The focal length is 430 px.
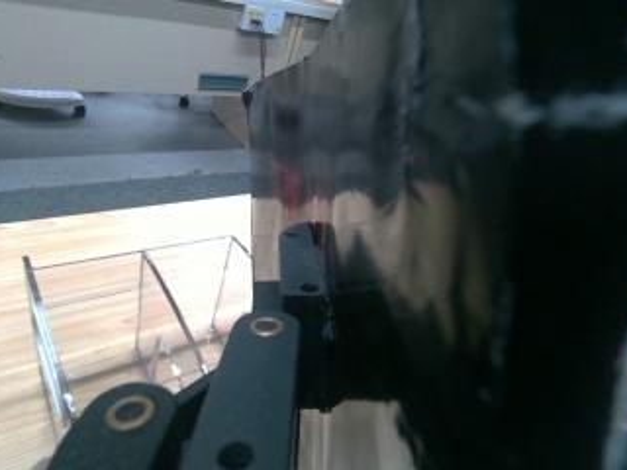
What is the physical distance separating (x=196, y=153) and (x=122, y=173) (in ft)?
1.26

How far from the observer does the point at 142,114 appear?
2037 mm

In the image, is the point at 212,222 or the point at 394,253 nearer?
the point at 394,253

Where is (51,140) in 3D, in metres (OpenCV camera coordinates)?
(-1.062, -0.386, 1.640)

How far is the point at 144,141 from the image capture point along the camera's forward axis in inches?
72.29

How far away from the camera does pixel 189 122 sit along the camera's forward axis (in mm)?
2127

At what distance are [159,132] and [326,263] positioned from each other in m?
2.05

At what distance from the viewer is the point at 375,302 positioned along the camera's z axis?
2.83 inches

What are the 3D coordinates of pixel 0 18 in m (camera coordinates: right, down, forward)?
(-0.898, -0.623, 1.146)

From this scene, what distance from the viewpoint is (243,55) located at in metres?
1.68

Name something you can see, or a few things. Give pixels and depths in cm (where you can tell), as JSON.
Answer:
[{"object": "rack", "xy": [130, 314], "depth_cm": 41.2}, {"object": "magazine", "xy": [453, 243]}]

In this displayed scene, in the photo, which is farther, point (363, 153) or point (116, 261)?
point (116, 261)

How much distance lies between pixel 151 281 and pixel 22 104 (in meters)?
1.80

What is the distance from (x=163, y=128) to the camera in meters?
1.99

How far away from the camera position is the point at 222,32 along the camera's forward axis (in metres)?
1.56

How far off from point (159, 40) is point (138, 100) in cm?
78.9

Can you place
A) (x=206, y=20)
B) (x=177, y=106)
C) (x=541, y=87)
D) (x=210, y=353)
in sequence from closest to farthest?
(x=541, y=87), (x=210, y=353), (x=206, y=20), (x=177, y=106)

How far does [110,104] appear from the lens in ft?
6.58
